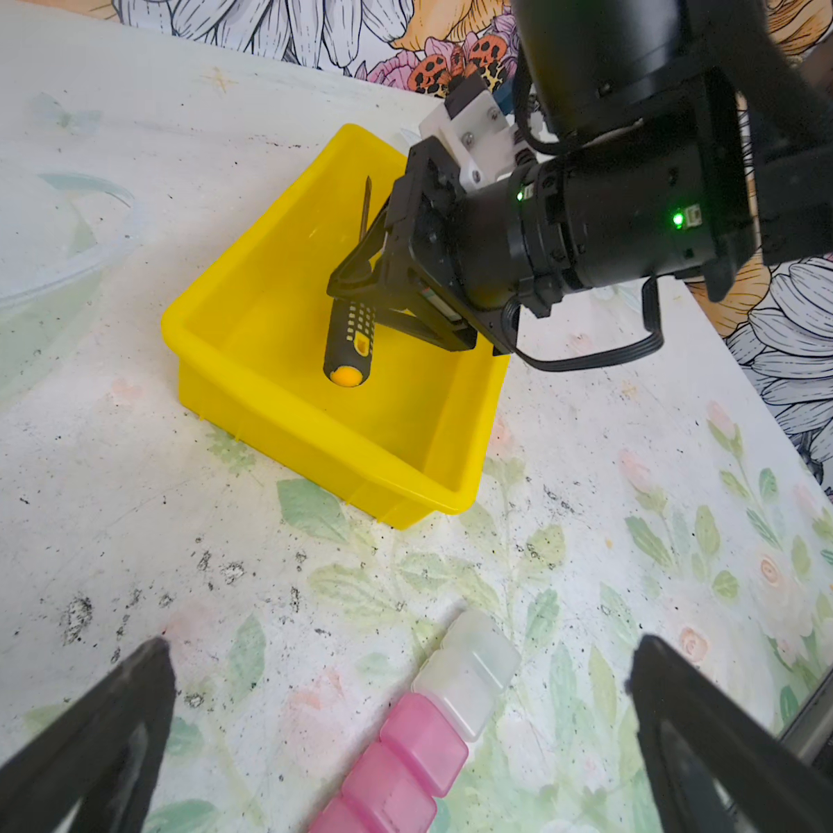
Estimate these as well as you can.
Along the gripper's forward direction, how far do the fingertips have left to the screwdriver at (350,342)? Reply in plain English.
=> Depth-wise, along the approach, the screwdriver at (350,342) lies in front of the fingers by 198 mm.
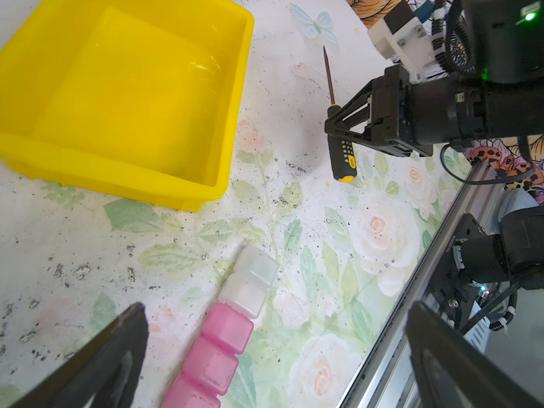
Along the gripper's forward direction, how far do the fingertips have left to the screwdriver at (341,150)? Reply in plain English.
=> Depth-wise, along the approach, the screwdriver at (341,150) lies in front of the fingers by 226 mm.
